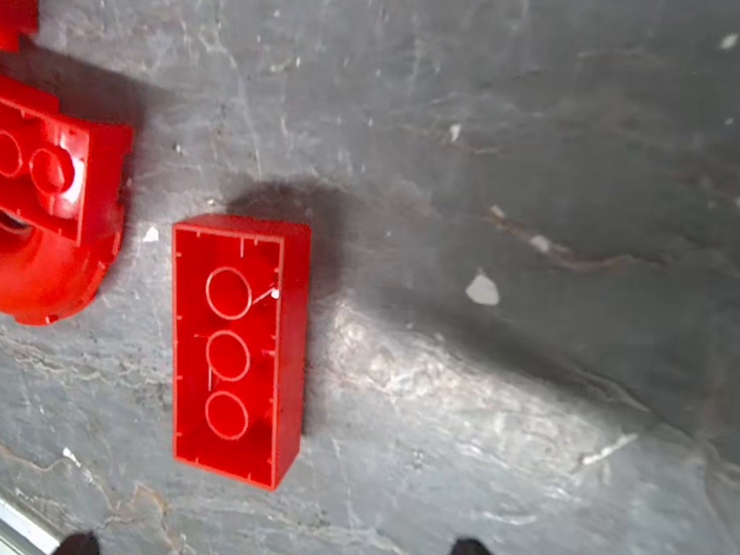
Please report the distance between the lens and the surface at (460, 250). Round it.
6 inches
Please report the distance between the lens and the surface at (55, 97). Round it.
6 inches
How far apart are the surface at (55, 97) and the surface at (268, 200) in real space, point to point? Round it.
3 inches
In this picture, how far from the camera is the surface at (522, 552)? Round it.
6 inches
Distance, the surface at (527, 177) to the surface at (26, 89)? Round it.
6 inches
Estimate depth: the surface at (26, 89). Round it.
6 inches
